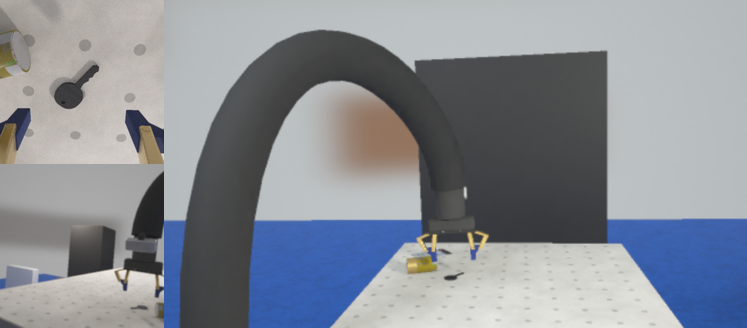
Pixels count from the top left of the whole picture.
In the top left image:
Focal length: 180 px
### How big is the sideways gap from the hand to the key at (73, 90), and which way, in mm?
4 mm left

### Looking through the gripper camera, what's the vertical distance between the gripper's aim line and the key at (73, 90), in mm?
4 mm up

### Please estimate how far the key at (73, 90) lies ahead of the gripper tips along its pointing axis. In mm, please.
33 mm

